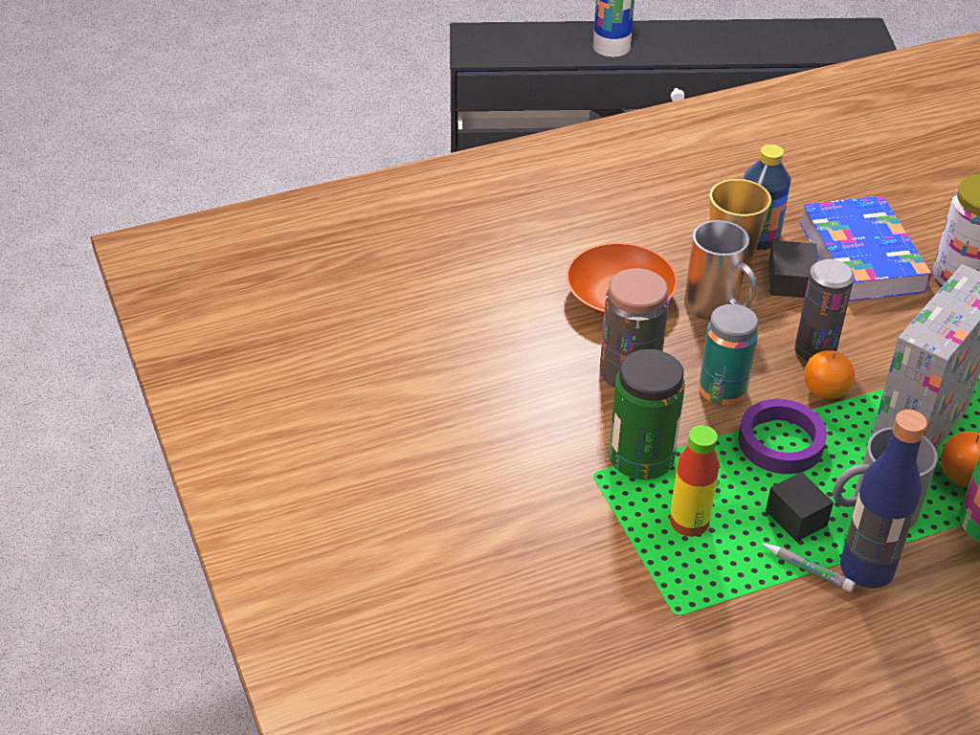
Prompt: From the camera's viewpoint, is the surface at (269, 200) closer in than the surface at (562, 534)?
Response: no

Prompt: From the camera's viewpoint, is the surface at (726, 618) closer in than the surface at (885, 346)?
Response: yes

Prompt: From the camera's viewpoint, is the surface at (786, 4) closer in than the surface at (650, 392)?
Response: no

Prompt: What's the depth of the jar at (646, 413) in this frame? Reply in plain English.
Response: Roughly 1.62 m from the viewpoint.

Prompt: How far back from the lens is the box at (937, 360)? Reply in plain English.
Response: Roughly 1.57 m from the viewpoint.

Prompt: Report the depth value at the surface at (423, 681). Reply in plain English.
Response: About 1.50 m.

